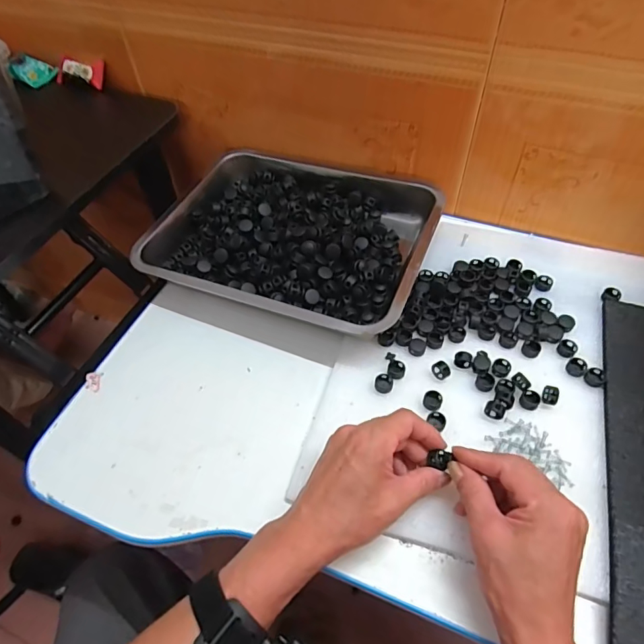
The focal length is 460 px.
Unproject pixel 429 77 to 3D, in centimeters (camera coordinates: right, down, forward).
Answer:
(11.4, -25.9, 49.2)

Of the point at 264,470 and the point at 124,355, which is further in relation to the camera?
the point at 124,355

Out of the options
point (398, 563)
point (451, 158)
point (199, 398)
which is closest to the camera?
point (398, 563)

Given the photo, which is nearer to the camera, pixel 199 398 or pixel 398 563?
pixel 398 563

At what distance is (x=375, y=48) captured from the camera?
1.605 feet

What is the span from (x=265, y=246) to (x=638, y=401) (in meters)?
0.399

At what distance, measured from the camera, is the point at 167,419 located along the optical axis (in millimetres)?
454

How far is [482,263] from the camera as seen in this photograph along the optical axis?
0.528 meters

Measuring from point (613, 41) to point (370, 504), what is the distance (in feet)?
1.456

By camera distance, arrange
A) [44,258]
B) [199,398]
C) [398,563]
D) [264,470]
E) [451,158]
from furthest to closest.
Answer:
[44,258]
[451,158]
[199,398]
[264,470]
[398,563]

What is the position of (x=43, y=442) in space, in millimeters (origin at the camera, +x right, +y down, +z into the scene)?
(-264, 114, 439)

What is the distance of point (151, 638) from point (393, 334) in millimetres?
318

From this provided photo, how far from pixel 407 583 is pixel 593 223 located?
0.442m

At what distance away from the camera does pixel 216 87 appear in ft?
1.974

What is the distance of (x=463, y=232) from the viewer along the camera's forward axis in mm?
572

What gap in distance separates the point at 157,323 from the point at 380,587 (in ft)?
1.123

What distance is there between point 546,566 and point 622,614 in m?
0.093

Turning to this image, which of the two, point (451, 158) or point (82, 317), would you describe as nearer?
point (451, 158)

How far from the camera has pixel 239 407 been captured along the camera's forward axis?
0.454 m

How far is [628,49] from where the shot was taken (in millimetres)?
409

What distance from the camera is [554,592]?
0.291 m

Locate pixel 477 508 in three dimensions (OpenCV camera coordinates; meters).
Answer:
(0.112, 0.134, 0.333)

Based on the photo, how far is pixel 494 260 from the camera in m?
0.529
